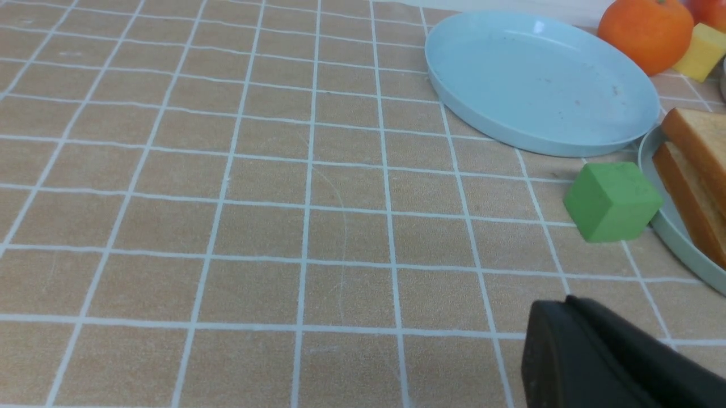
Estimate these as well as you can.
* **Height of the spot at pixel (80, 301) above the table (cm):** 0.0
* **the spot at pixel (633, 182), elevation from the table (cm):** 3.3
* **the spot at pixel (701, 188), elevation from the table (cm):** 2.3
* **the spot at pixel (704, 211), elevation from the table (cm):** 1.9
